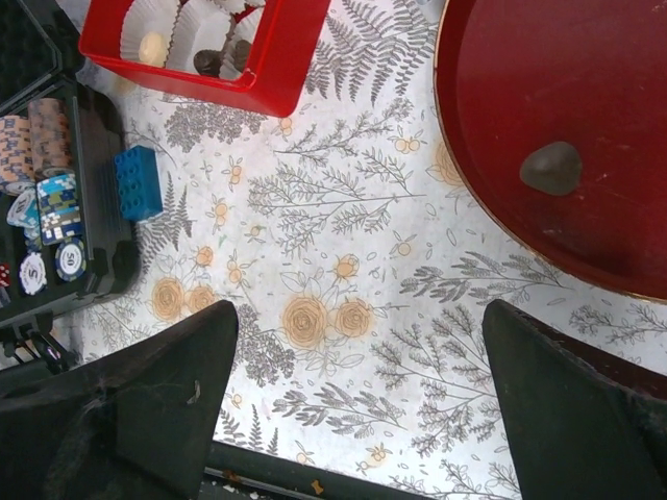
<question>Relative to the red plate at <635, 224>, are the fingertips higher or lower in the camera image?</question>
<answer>In the camera image, the fingertips appear lower than the red plate at <635, 224>.</answer>
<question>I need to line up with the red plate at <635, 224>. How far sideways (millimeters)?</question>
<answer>Just about 162 mm right.</answer>
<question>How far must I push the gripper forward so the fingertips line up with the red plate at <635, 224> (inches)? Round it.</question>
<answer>4 in or so.</answer>
